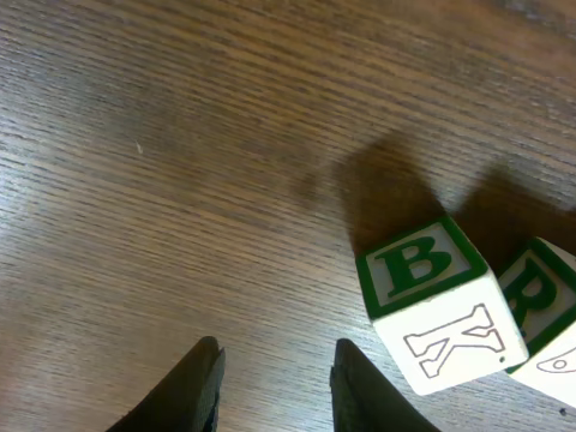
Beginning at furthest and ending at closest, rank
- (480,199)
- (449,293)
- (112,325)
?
1. (112,325)
2. (480,199)
3. (449,293)

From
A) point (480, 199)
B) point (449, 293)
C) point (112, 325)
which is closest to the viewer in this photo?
point (449, 293)

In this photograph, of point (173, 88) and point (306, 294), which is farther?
point (306, 294)

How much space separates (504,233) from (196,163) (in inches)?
3.64

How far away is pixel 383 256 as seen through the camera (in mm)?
113

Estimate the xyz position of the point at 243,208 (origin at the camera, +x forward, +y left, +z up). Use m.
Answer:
(0.115, 0.013, 0.002)

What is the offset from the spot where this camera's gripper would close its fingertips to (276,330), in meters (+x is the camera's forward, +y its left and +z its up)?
(0.041, 0.000, -0.005)

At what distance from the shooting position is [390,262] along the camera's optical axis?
0.109 m

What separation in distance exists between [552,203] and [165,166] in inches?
4.35

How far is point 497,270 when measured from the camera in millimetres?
122

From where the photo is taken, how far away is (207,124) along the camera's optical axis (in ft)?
0.340

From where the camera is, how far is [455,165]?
10.8 centimetres

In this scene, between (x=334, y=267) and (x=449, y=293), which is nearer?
(x=449, y=293)

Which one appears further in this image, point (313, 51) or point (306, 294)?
point (306, 294)

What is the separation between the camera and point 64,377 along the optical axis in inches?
5.83

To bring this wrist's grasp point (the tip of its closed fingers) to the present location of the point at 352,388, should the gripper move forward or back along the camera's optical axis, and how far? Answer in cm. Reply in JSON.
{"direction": "back", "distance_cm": 2.3}

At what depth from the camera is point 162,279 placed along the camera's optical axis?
0.126 meters

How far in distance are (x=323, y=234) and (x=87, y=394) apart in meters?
0.117

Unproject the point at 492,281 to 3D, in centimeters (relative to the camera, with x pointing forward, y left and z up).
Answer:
(8.9, -4.6, -1.5)

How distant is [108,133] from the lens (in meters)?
0.105

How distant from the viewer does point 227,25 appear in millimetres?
93

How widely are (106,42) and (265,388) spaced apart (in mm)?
127

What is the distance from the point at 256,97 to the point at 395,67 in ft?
0.116

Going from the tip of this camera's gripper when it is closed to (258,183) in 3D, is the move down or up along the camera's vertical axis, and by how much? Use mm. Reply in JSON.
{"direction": "up", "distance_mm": 44}

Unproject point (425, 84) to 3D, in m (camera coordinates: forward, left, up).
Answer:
(0.099, -0.034, 0.033)

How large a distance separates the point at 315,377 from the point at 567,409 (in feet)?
0.317

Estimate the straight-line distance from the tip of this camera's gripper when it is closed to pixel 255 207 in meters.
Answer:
0.042
